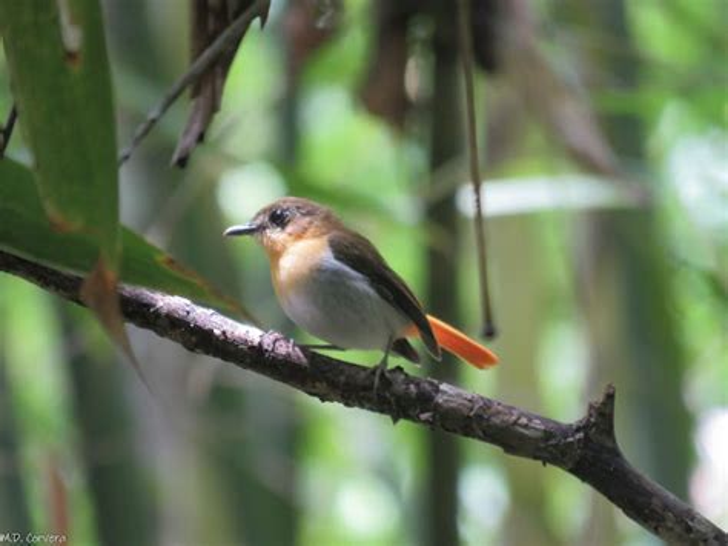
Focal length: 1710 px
Input: how wide would u say the small bird @ [347, 286] is
[A] 6.7 in [B] 2.6 in [C] 4.2 in [D] 1.6 in
Output: D
Input: How much distance separates the camera from the small bird @ [347, 286]?
[A] 27.4 in [B] 16.9 in
Output: A
